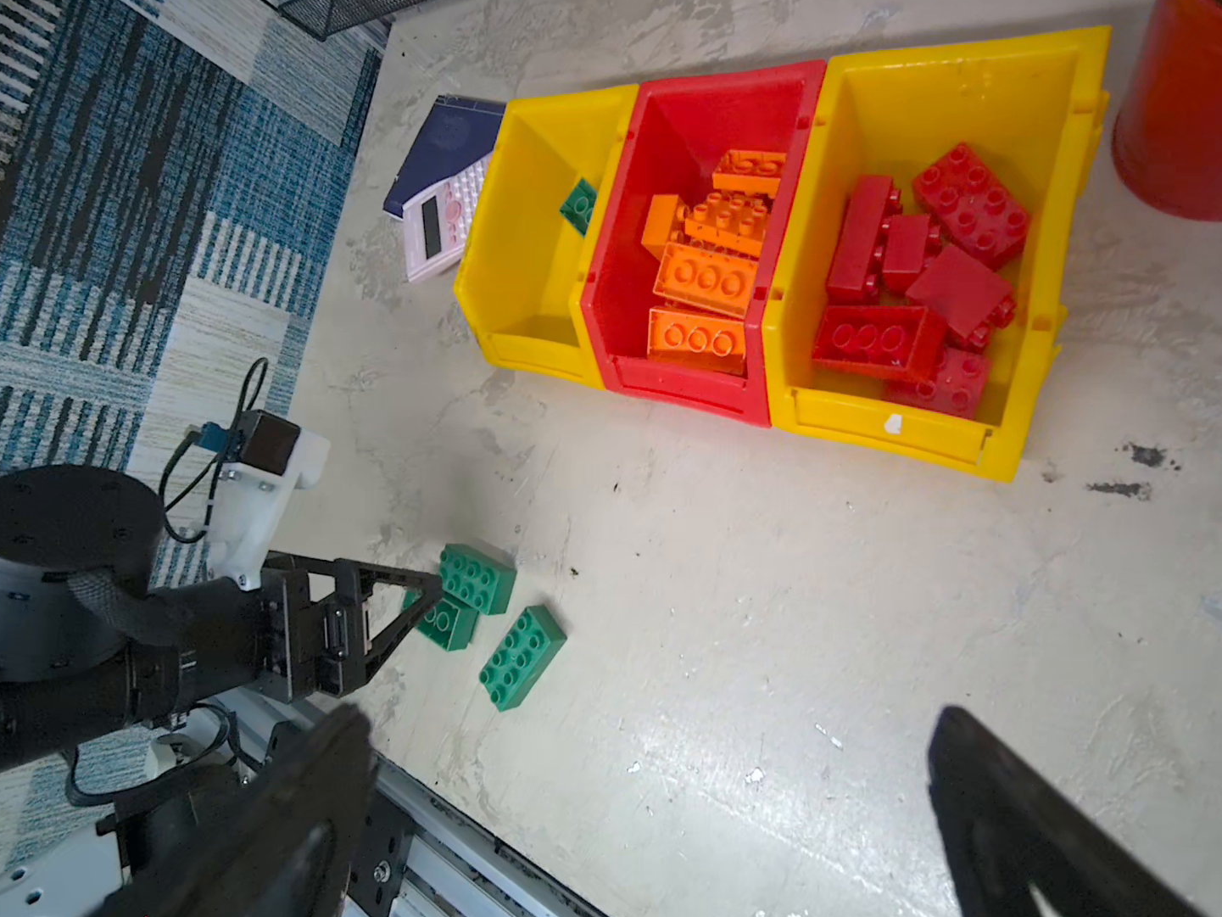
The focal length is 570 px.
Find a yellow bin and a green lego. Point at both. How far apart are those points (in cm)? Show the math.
Yellow bin: at (1012, 96), depth ≈ 27.5 cm
Green lego: at (509, 675), depth ≈ 39.9 cm
Difference in the image plane ≈ 41.4 cm
Depth difference = 39.9 - 27.5 = 12.4 cm
Total distance = √(difference in the image plane² + depth difference²) = √(41.4² + 12.4²) = 43.2 cm
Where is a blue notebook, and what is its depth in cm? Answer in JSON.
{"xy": [458, 135], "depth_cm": 57.4}
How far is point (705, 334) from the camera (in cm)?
36.0
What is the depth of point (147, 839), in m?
0.364
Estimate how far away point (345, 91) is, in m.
0.739
